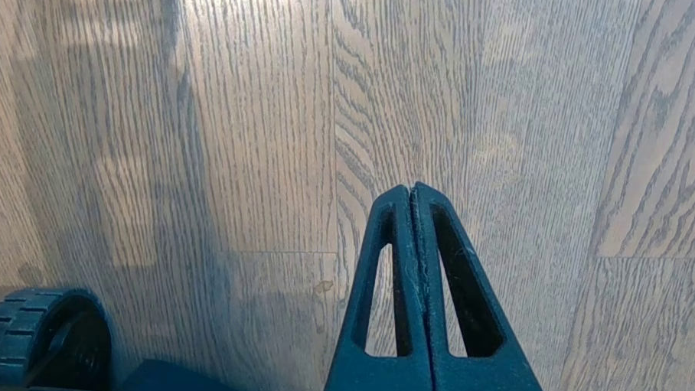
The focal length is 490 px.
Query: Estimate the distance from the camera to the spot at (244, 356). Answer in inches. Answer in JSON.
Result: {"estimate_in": 21.7}
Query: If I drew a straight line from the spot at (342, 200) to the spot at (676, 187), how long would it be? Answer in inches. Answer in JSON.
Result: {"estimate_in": 12.2}
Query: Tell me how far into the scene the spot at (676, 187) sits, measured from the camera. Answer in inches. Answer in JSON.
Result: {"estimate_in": 17.4}
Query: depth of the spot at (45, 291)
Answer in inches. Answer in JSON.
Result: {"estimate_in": 18.7}
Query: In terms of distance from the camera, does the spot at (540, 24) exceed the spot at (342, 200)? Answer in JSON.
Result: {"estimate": false}
